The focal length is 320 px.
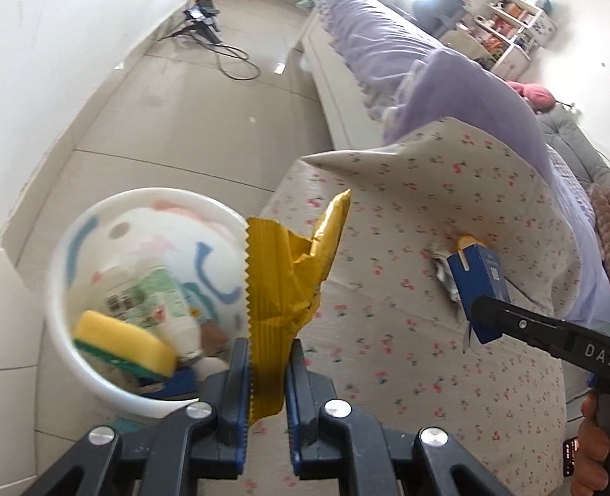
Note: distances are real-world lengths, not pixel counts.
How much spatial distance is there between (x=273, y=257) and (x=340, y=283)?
188 millimetres

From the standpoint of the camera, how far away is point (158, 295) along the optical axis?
0.267 metres

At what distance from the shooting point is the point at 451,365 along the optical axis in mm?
294

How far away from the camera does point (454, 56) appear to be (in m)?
0.328

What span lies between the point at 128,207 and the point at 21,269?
38.5 cm

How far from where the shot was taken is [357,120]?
80.1cm

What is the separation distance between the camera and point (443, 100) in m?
0.338

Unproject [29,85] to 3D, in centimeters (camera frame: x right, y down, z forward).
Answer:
(-41.6, -27.0, 30.3)

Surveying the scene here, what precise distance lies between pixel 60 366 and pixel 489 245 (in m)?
0.669

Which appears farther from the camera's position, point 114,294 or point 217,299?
point 217,299

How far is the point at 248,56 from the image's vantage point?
3.910 ft

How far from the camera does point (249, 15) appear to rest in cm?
162.0

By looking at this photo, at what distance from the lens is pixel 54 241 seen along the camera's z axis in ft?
1.487

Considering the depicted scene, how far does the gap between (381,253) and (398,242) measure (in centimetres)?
3.9

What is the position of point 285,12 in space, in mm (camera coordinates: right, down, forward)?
(-89, -1885, 2016)

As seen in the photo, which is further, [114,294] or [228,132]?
[228,132]

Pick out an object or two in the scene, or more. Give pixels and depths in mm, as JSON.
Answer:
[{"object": "round white plastic bin", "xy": [157, 404], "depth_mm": 166}, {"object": "yellow sponge", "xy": [126, 350], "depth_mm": 184}, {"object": "crumpled yellow foil snack wrapper", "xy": [292, 307], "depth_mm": 96}]

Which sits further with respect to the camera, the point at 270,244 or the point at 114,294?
the point at 114,294
